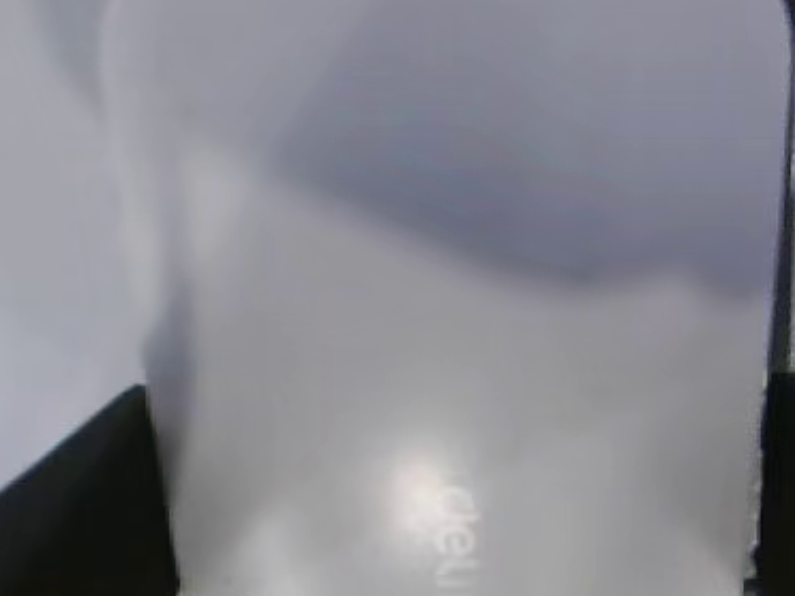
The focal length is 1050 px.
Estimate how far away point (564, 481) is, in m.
0.109
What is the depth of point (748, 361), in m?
0.106
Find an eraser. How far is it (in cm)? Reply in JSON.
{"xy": [453, 290], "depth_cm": 10.2}
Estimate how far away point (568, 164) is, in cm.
9.8
